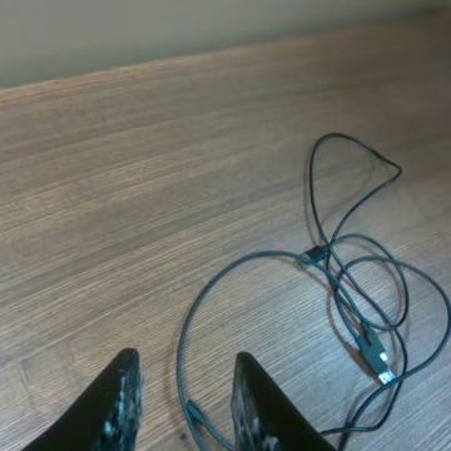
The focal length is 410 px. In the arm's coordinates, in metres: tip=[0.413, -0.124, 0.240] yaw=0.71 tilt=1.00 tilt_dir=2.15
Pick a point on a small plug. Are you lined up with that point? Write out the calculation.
Small plug: at (370, 345)
Going straight down, the gripper lands at: (121, 434)
Gap right in the image ~ 0.233 m
Gap up in the image ~ 0.084 m
Image right, in the arm's axes = (cos(yaw), sin(yaw)) = (cos(0.71), sin(0.71)) = (0.758, 0.652)
Image up, in the arm's axes = (-sin(yaw), cos(yaw)) = (-0.652, 0.758)
Move = gap right * image right + gap up * image up = 0.233 * (0.758, 0.652) + 0.084 * (-0.652, 0.758) = (0.122, 0.216) m
New position = tip + move = (0.413, -0.124) + (0.122, 0.216) = (0.535, 0.092) m
Length of the move = sqrt(0.122**2 + 0.216**2) = 0.248 m
Lined up (within 0.02 m)? 0.248 >= 0.02, so no
